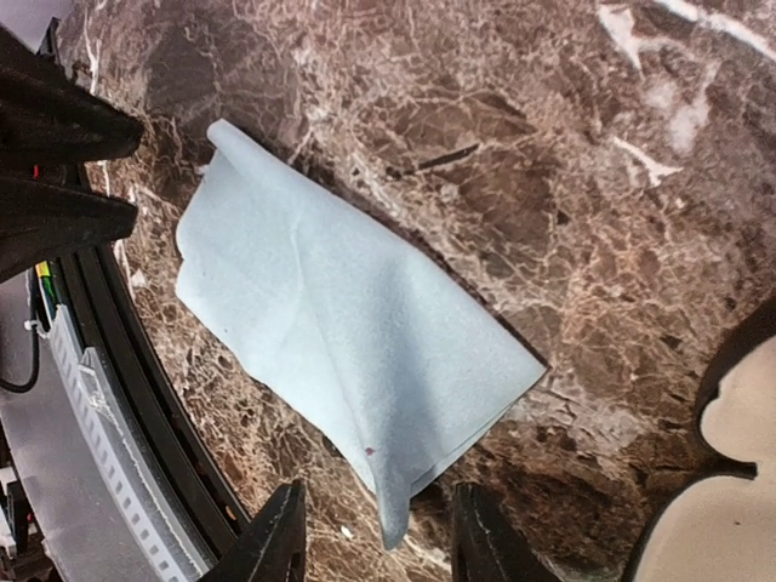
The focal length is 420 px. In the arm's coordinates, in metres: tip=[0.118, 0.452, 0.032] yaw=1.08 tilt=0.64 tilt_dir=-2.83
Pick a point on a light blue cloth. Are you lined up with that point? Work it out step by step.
Light blue cloth: pixel (330, 308)
Spot straight below the gripper: (386, 495)
Gap right in the image ≈ -0.017 m
Gap up in the image ≈ 0.048 m
Image right, in the arm's axes = (cos(yaw), sin(yaw)) = (cos(1.08), sin(1.08)) = (0.471, 0.882)
Image up, in the arm's axes = (-sin(yaw), cos(yaw)) = (-0.882, 0.471)
Move = gap right · image right + gap up · image up = -0.017 · (0.471, 0.882) + 0.048 · (-0.882, 0.471) = (-0.050, 0.008) m
New position = tip + move = (0.118, 0.452) + (-0.050, 0.008) = (0.068, 0.460) m
Length of the move = √((-0.050)² + 0.008²) = 0.051 m
Lined up (within 0.02 m)? 0.051 ≥ 0.02, so no
